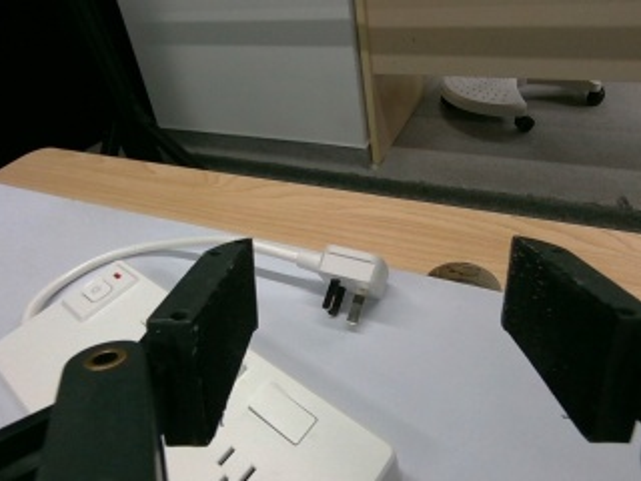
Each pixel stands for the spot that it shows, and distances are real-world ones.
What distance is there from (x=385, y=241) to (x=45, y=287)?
0.242 metres

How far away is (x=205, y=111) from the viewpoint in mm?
1691

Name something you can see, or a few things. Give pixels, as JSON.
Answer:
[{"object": "grip might catch cord", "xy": [151, 249]}]

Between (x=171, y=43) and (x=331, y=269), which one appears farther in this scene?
(x=171, y=43)

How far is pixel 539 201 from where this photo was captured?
4.235 feet

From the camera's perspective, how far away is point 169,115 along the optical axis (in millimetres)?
1764

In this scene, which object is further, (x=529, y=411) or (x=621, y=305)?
(x=529, y=411)

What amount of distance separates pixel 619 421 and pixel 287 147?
1.652 meters

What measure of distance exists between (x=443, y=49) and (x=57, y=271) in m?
1.214

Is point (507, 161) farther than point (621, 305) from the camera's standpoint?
Yes

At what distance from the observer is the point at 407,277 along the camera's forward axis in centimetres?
26.8

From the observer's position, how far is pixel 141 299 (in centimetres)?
25.6

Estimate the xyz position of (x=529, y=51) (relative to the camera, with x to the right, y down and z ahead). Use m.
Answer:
(0.571, -0.516, 1.150)

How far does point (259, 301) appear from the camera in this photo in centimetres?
27.4

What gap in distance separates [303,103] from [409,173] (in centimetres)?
44.2

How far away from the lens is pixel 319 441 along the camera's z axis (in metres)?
0.175

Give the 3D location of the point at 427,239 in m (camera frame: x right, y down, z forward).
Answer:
(0.081, -0.001, 0.324)

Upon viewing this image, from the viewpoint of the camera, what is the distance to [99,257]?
325 mm
